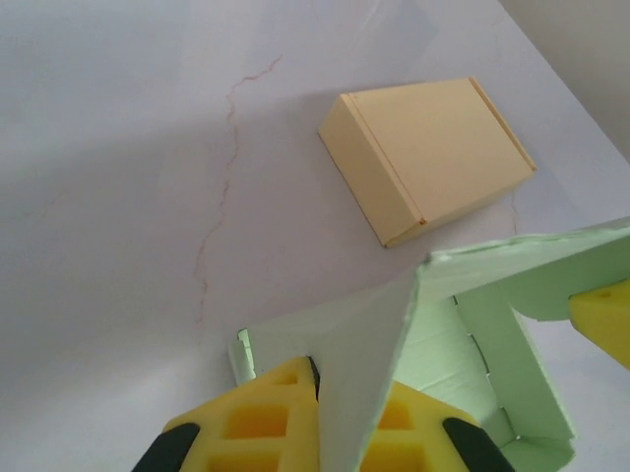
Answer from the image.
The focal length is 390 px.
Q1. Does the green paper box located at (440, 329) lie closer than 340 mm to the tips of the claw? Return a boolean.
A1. True

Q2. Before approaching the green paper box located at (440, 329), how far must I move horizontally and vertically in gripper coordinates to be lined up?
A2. 78 mm right, then 91 mm down

